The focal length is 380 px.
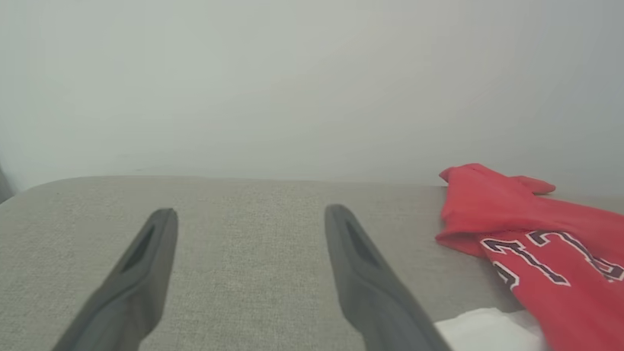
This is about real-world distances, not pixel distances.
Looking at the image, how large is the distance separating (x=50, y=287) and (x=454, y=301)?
30.6 cm

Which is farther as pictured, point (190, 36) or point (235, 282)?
point (190, 36)

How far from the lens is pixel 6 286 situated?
0.262m

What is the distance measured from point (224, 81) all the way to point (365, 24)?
228mm

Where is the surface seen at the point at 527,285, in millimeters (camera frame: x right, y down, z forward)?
(147, 76, 267)

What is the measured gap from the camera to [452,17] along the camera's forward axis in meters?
0.552

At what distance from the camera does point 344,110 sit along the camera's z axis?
2.003ft

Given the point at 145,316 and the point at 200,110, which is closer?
the point at 145,316

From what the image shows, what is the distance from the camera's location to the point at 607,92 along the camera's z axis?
1.961ft

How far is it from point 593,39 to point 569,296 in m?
0.473

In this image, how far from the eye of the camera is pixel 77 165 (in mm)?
659

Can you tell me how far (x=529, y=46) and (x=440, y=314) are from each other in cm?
47.0

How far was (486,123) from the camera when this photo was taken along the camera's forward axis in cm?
62.0

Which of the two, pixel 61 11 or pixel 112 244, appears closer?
pixel 112 244

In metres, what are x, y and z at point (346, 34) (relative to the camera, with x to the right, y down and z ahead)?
(0.048, -0.206, 0.561)

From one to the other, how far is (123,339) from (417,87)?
1.925 ft

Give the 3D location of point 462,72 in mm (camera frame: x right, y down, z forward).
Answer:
(222, -153, 585)

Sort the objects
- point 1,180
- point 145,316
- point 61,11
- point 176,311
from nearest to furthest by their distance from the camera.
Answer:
1. point 145,316
2. point 176,311
3. point 61,11
4. point 1,180

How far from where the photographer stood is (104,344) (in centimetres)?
6.2

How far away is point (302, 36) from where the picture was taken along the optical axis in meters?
0.561

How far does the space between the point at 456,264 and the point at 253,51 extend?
16.59 inches

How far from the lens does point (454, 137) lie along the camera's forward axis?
2.067 ft

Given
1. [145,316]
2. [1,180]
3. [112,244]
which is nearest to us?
[145,316]
